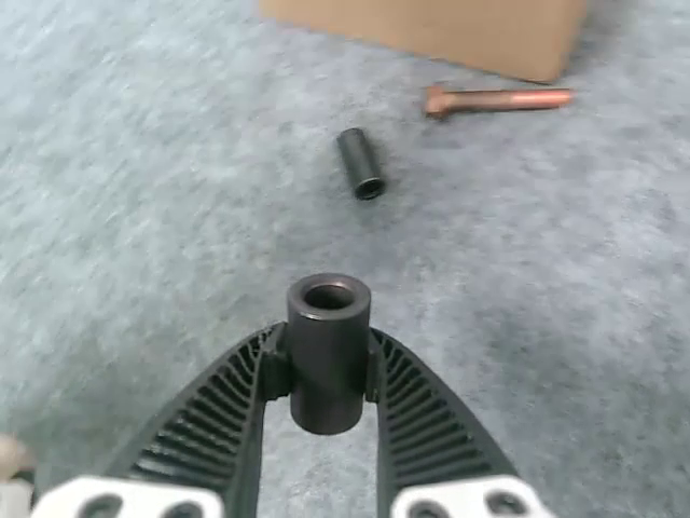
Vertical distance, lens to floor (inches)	8.7
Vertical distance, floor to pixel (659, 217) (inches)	0.0
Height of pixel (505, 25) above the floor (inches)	1.4
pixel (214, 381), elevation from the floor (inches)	4.7
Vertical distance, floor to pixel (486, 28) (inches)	1.2
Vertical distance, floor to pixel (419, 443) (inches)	4.9
